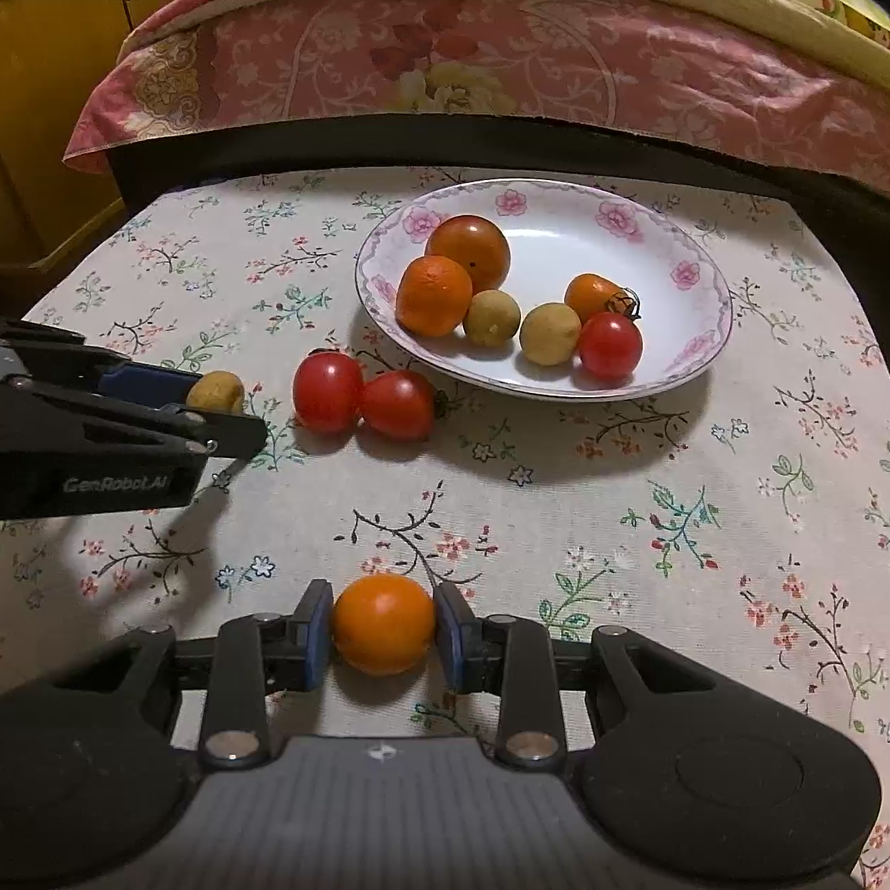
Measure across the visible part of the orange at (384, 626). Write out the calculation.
Physical span ≈ 2.7 cm
Edge pixels: (384, 573), (384, 676)
Span in the image = 676 − 573 = 103 px
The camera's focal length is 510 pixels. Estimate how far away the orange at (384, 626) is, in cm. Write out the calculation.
Distance from the camera = focal length × physical span ÷ span in the image = 510 × 2.7 ÷ 103 = 13.4 cm
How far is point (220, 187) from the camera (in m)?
0.378
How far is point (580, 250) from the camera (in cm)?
25.7
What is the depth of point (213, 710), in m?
0.064
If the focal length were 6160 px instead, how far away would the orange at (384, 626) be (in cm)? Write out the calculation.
Distance from the camera = focal length × physical span ÷ span in the image = 6160 × 2.7 ÷ 103 = 161.5 cm
